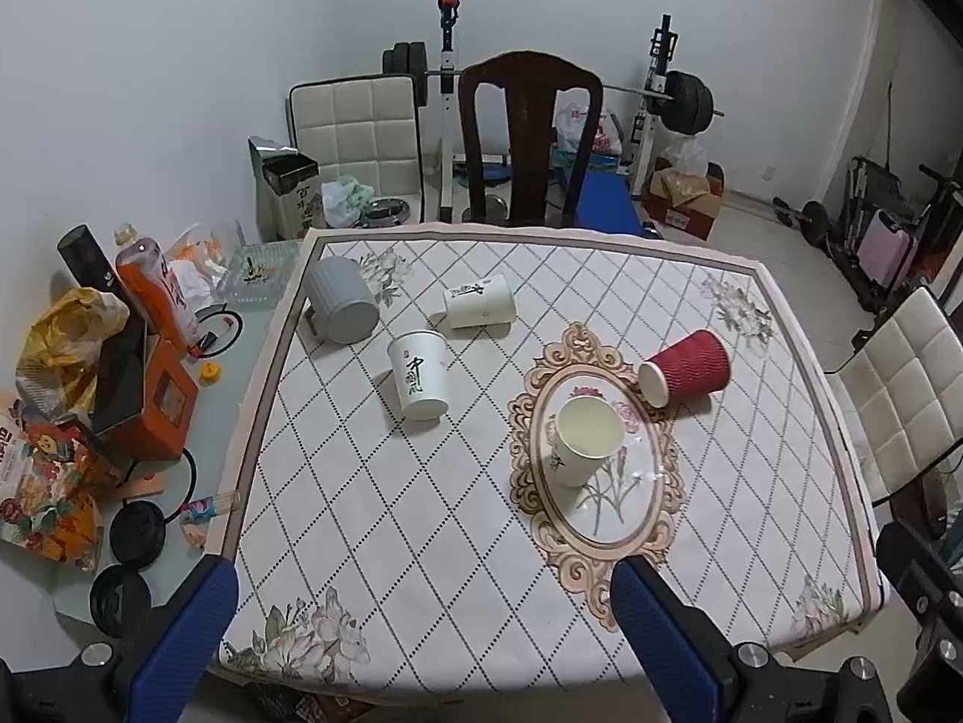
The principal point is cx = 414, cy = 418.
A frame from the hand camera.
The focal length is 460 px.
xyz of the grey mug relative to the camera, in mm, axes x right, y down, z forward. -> (-105, -163, 585)
